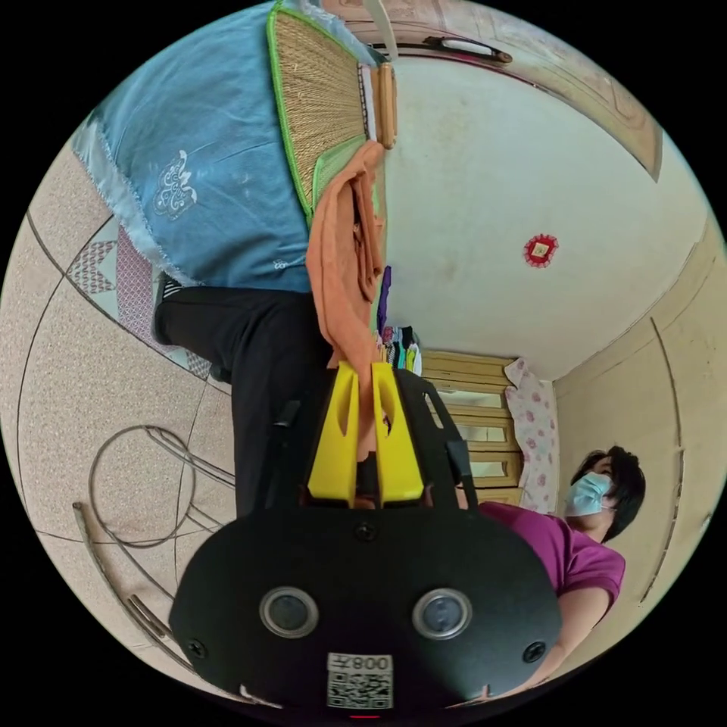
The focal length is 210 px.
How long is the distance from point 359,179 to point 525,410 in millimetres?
2954

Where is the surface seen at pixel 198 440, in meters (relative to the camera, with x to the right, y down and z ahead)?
(-0.766, 0.322, 0.755)

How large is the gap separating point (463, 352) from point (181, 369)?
292.5 cm

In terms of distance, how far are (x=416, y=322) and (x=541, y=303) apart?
4.527 ft

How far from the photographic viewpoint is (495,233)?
119.8 cm

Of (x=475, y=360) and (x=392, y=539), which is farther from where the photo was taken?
(x=475, y=360)

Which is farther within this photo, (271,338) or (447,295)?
(447,295)

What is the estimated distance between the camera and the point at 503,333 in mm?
2197

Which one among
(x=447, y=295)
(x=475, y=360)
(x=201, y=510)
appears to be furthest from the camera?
(x=475, y=360)

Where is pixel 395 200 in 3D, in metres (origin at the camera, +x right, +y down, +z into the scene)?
(0.198, -1.138, 1.158)

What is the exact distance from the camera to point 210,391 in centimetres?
84.0

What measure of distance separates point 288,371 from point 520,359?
320.4 cm

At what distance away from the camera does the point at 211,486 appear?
2.709ft

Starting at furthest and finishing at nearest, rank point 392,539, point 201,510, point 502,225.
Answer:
point 502,225, point 201,510, point 392,539

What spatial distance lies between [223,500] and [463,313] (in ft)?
8.312

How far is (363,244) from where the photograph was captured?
1.991 ft

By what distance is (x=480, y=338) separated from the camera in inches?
93.83

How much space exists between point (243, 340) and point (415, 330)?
232.6 centimetres

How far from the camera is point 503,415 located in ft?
7.704

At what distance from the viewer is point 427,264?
5.300 feet

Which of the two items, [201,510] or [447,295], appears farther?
[447,295]

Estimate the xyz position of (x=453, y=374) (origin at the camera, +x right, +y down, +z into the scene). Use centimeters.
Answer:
(111.6, 6.3, 259.8)

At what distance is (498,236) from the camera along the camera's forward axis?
1210 mm
